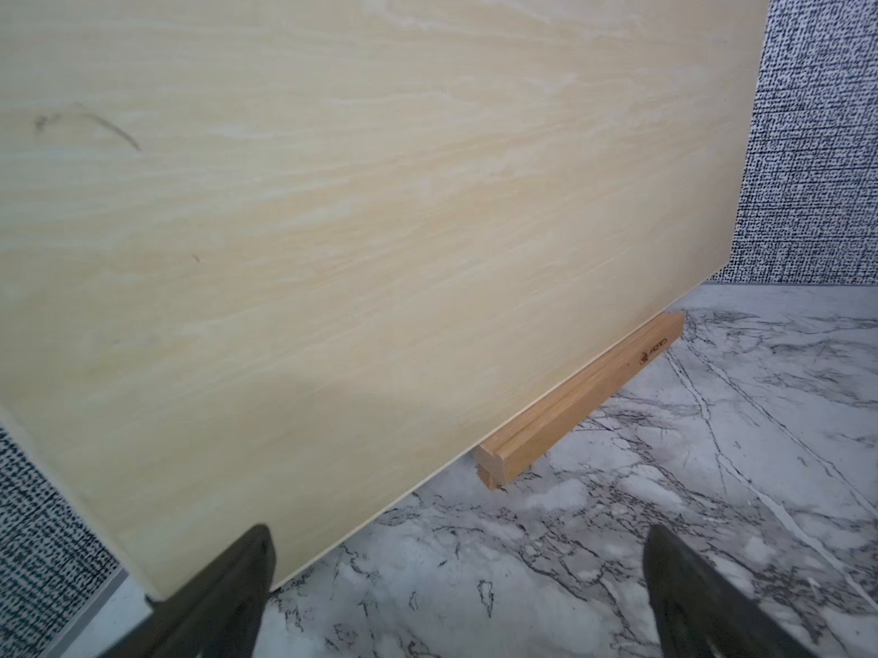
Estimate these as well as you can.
wrist-cam TCP alignment to the pale board near 280,228 (centimetres; use signs: + is left and up) = [+5.2, +6.3]
lens-to-pale board near 280,228 distance (centimetres) = 11.4
